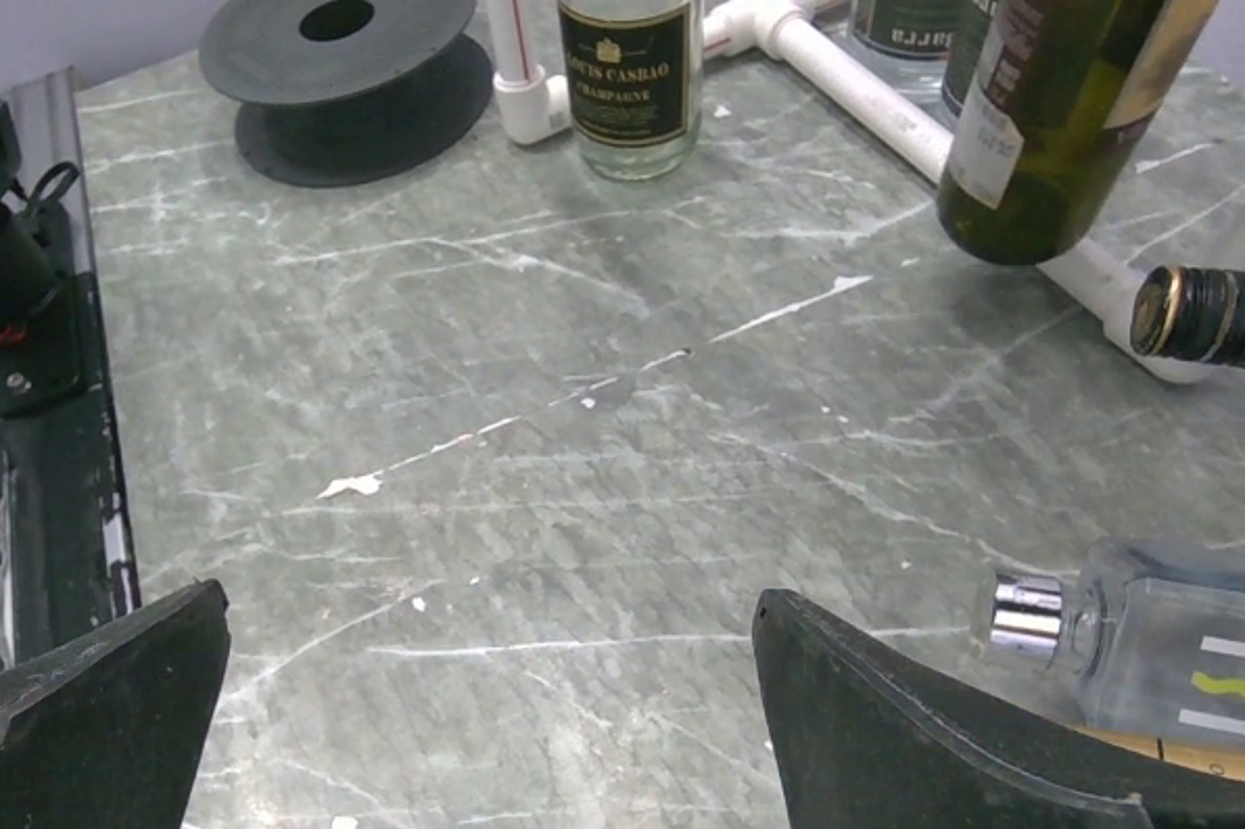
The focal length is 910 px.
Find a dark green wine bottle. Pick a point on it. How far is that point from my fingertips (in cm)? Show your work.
Where the fingertips would meet: at (484, 611), depth ≈ 14.9 cm
Dark green wine bottle: at (1085, 57), depth ≈ 34.9 cm
Ahead = object depth − fingertip depth = 34.9 − 14.9 = 20.0 cm
Right of the fingertips ≈ 22.6 cm
Down from the fingertips ≈ -19.0 cm
Total distance = √(ahead² + right² + down²) = √(20.0² + 22.6² + (-19.0)²) = 35.7 cm
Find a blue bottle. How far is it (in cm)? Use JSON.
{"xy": [1225, 646], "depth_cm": 27.4}
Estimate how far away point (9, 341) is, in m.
0.57
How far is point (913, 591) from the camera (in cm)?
40.3
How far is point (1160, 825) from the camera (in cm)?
5.4
